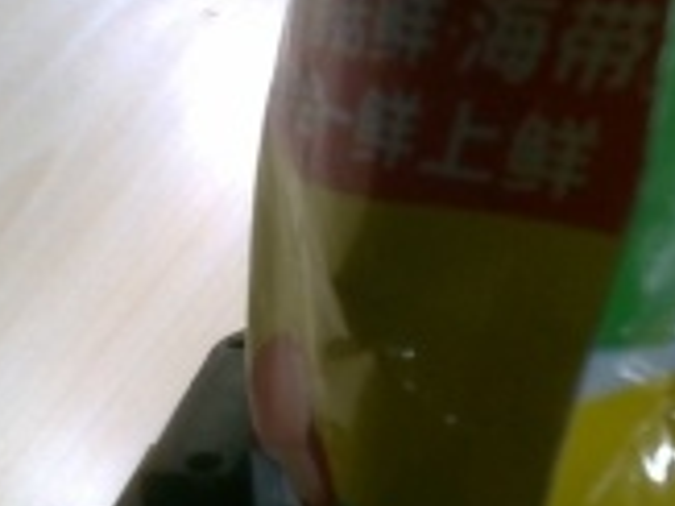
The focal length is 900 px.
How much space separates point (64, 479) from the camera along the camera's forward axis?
0.449m

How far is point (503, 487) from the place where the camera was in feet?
0.187

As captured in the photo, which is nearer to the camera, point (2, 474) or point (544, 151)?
point (544, 151)

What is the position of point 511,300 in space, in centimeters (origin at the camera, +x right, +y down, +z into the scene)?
(1.1, 0.3, 5.6)

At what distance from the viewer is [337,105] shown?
62 millimetres

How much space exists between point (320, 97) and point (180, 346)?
400 mm

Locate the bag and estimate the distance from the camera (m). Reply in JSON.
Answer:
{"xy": [532, 246], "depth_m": 0.055}

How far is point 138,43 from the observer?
0.291 metres

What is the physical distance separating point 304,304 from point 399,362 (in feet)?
0.035

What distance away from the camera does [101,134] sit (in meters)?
0.306

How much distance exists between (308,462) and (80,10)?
0.741 ft

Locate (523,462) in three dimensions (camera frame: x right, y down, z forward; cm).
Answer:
(1.2, 1.3, 5.6)

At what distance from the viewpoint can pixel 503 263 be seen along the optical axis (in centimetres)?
5.6

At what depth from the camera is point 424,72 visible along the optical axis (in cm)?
5.7

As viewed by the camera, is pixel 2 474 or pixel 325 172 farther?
pixel 2 474

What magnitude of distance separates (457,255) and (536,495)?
16 millimetres

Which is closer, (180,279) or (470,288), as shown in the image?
(470,288)

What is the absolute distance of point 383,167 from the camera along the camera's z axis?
0.060 m
